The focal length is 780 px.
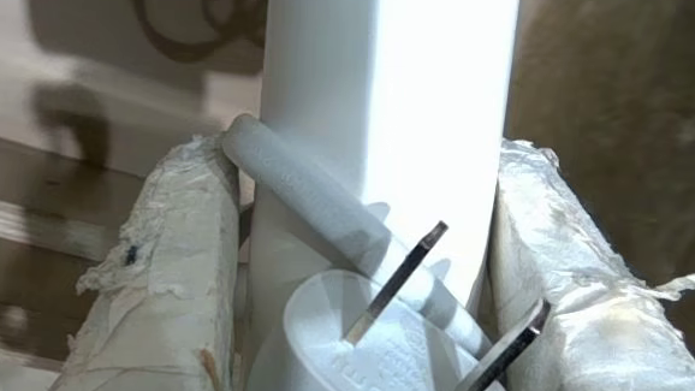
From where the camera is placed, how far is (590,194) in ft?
1.527

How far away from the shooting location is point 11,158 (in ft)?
1.361

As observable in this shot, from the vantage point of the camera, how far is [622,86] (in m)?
0.465

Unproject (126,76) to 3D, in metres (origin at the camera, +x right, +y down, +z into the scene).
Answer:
(-0.131, -0.069, 0.443)

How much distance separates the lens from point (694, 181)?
1.280 feet

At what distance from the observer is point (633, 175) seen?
0.437 meters

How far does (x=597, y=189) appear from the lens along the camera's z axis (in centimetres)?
46.3

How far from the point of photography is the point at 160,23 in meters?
0.441

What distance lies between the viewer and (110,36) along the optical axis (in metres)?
0.434

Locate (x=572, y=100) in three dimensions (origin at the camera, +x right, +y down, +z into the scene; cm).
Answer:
(14.5, -6.1, 51.3)

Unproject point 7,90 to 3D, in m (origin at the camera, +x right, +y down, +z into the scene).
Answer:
(-0.194, -0.059, 0.423)

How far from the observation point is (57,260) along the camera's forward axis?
35.8 centimetres
